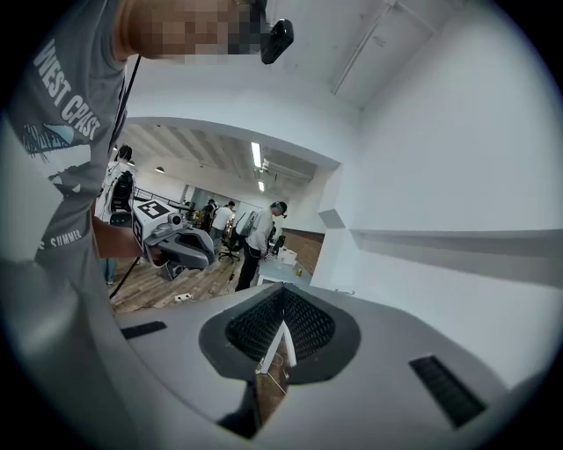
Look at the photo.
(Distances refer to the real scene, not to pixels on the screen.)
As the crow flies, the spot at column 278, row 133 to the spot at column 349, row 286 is 156.2 cm.
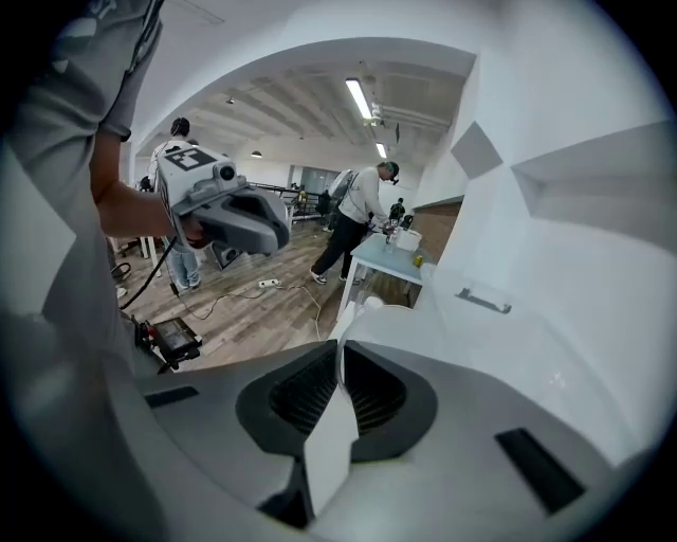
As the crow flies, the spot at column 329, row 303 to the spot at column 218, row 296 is 120.2 cm.
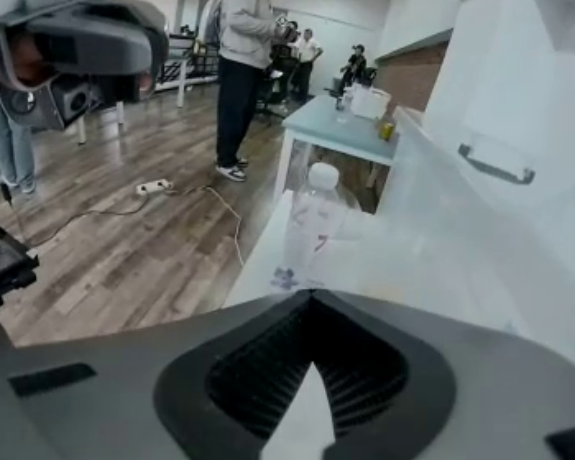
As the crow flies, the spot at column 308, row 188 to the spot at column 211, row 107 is 369.9 cm.
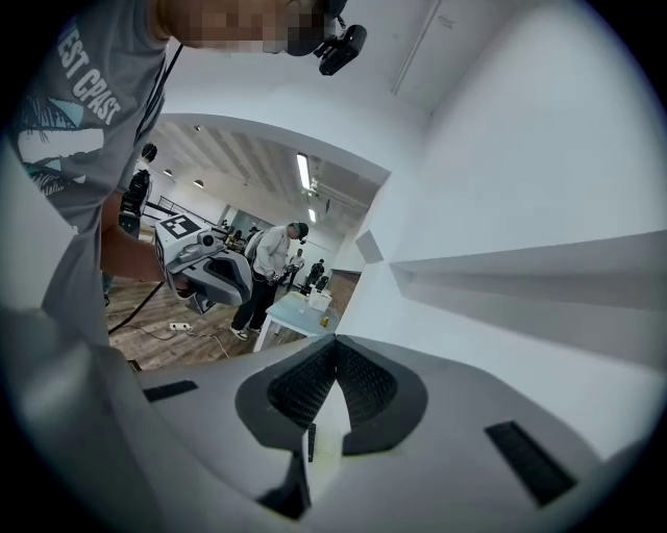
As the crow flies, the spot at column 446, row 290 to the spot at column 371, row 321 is 45.6 cm.
